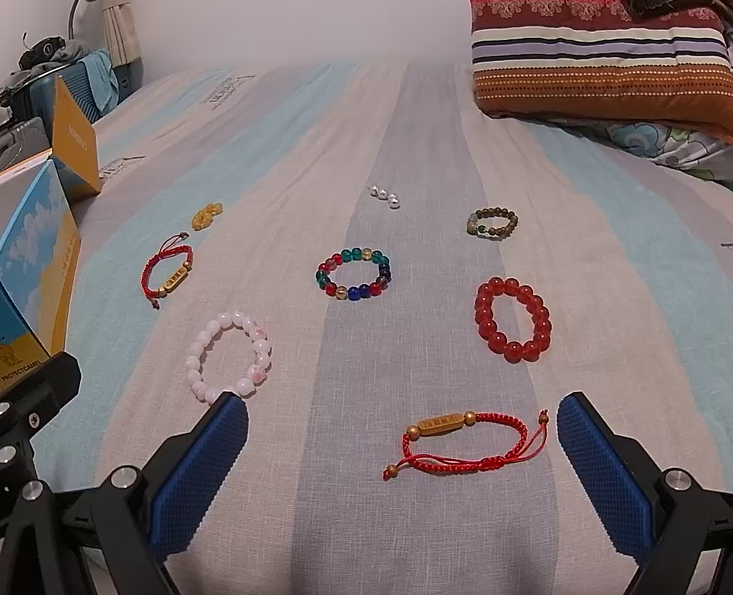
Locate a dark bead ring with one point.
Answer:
(492, 222)

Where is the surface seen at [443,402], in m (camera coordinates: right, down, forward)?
(0.048, 0.067, 0.235)

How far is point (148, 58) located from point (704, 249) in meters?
1.75

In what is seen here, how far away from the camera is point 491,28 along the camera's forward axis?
0.71 meters

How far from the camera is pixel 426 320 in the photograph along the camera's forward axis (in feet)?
0.95

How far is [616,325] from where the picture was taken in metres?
0.27

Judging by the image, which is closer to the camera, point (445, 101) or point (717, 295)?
point (717, 295)

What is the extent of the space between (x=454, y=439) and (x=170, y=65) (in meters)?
1.58

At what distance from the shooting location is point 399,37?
104.4 cm

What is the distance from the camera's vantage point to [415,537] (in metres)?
0.17

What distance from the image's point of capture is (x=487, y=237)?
368 mm

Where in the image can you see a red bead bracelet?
(512, 327)

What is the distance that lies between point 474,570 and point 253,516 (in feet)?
0.40

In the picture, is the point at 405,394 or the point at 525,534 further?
the point at 405,394

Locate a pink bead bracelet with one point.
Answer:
(230, 356)

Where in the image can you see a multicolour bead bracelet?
(353, 274)

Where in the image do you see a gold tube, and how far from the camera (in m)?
[441, 424], 0.218 m

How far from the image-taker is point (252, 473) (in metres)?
0.20

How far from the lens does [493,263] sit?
33.7 centimetres

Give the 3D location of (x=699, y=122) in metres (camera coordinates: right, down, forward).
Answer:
(0.664, -0.360, 0.495)

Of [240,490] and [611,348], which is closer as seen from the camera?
[240,490]

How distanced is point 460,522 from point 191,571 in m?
0.15
